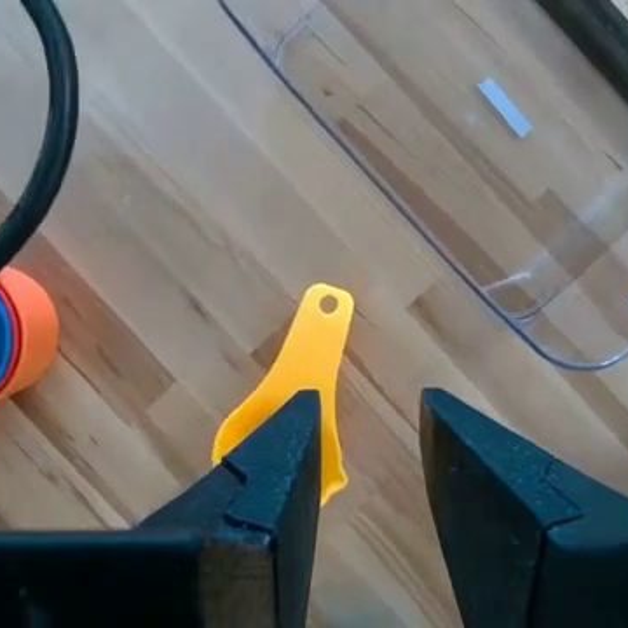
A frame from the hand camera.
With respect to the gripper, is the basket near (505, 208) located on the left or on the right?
Right.

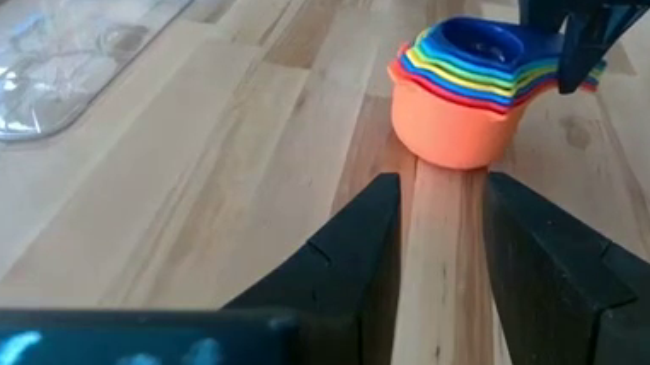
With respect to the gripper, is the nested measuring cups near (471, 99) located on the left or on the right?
Right.

